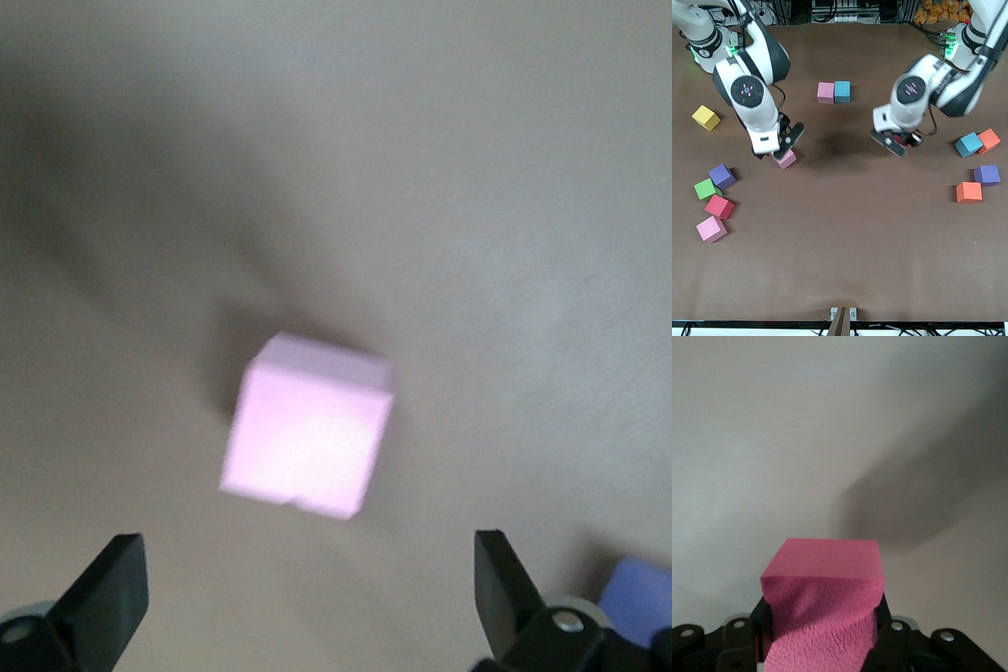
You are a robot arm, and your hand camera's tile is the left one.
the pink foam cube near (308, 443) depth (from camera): 10 in
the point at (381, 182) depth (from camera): 11 in
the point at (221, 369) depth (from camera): 12 in
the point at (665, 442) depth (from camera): 12 in
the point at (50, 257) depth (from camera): 11 in
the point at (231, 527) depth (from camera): 13 in
